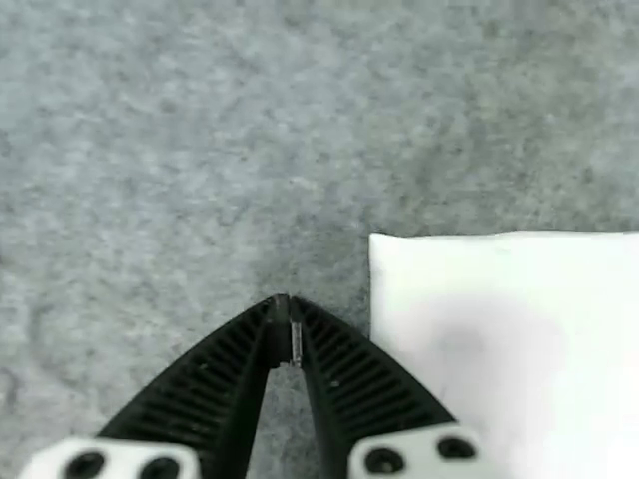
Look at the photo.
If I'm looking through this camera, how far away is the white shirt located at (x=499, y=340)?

~13.0cm

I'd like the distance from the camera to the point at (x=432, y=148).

~12.1cm

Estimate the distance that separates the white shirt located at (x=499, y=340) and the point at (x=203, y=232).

~8.8cm

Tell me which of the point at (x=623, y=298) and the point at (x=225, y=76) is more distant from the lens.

the point at (x=623, y=298)

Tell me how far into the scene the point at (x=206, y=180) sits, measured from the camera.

~11.5cm

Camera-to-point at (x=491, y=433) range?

~13.2cm

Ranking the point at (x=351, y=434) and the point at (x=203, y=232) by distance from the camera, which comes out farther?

the point at (x=203, y=232)

